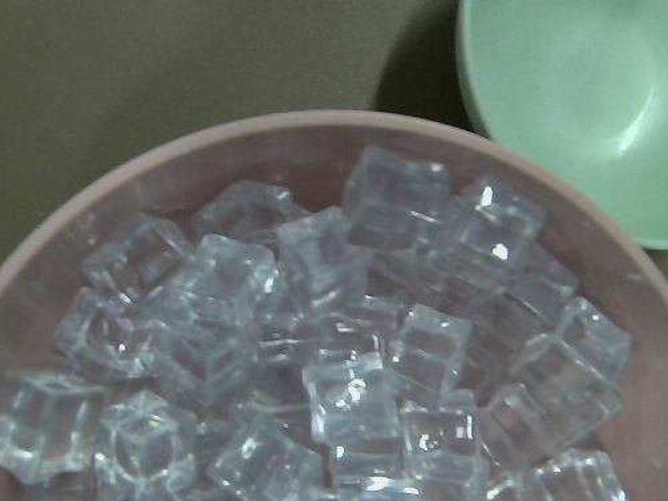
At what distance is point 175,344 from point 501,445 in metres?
0.10

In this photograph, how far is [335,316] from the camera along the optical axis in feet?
0.58

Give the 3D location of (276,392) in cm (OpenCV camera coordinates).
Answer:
(-1.8, 4.4, 18.9)

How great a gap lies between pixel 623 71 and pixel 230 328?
183 mm

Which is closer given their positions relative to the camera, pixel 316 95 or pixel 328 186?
pixel 328 186

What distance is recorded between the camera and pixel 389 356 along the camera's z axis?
0.19 metres

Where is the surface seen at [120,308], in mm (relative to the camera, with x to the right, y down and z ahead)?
(-60, 17, 173)

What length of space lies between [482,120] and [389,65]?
66 millimetres

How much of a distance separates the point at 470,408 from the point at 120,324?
108 millimetres

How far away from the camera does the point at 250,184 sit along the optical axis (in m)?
0.17

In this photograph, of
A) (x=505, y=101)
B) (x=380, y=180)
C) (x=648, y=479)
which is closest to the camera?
(x=380, y=180)

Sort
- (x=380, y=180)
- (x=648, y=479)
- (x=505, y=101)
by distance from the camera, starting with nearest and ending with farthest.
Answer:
(x=380, y=180)
(x=648, y=479)
(x=505, y=101)

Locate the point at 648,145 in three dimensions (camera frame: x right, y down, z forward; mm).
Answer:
(122, -41, 238)

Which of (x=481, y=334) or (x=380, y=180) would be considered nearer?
(x=380, y=180)

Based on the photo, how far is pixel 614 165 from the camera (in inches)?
9.38

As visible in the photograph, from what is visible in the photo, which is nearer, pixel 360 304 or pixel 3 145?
pixel 360 304

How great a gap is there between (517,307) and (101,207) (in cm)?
11.6

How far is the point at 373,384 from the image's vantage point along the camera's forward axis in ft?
0.62

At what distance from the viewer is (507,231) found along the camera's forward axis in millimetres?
157

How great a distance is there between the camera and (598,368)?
168 mm

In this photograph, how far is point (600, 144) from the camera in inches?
9.51

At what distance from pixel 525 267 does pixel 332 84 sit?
11.3 centimetres

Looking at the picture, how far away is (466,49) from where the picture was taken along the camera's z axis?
0.18 m
